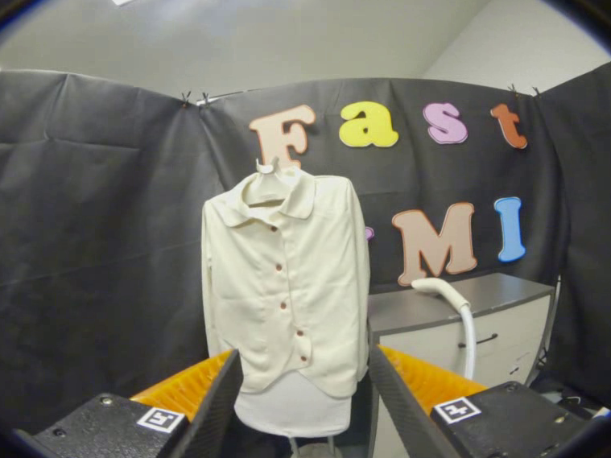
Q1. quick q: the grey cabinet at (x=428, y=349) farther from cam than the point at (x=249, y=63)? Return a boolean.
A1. False

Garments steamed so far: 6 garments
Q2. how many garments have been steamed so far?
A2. 6 garments have been steamed so far.

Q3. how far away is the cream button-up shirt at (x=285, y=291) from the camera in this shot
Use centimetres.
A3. I'd estimate 58.3 cm.

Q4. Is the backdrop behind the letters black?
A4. Yes, the letters are on a black backdrop.

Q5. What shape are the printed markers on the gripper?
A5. The markers are square.

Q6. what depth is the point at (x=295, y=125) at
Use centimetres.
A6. Depth: 96.5 cm.

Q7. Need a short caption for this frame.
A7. Cream shirt and steamer by a black backdrop

